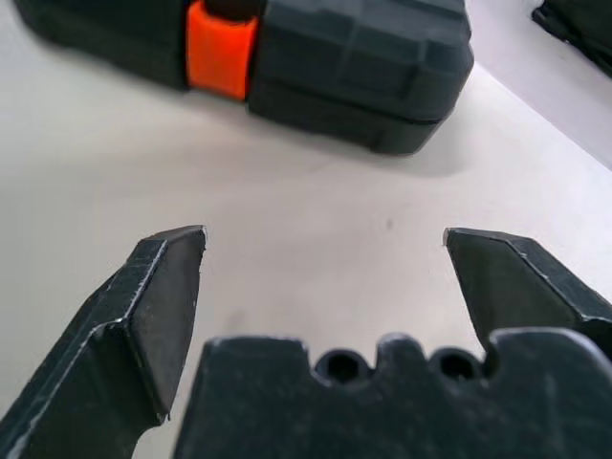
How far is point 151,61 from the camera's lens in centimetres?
18.2

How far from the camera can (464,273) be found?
9.5 centimetres

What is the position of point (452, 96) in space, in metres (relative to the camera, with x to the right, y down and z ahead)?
(0.075, -0.065, 0.187)

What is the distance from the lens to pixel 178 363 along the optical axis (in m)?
0.076

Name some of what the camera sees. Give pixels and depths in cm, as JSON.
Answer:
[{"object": "case", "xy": [362, 57], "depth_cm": 16.9}]

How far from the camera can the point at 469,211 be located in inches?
7.47

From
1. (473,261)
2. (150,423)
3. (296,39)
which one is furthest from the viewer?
(296,39)

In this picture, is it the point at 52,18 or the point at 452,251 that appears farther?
the point at 52,18

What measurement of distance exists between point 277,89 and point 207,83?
3.5 centimetres

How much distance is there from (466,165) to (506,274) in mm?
153

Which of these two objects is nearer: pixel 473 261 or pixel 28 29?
pixel 473 261

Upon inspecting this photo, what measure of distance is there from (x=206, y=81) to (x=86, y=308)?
0.151 meters

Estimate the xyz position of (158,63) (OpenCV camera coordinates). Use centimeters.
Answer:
(-6.9, -7.9, 18.2)

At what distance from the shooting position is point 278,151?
0.184m

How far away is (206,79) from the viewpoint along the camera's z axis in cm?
18.4

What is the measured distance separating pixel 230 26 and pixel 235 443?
0.169 metres

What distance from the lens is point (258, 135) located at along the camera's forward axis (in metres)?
0.188

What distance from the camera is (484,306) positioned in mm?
86
